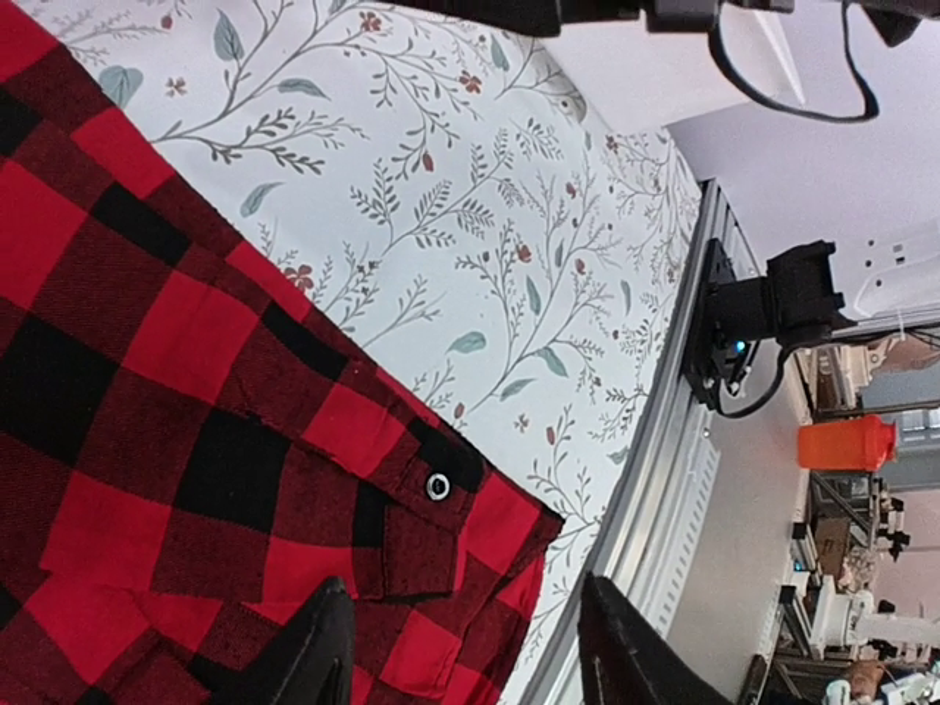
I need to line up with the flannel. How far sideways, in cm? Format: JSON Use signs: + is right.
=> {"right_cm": -8.8}
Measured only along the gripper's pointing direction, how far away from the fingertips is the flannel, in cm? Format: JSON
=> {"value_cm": 6.0}
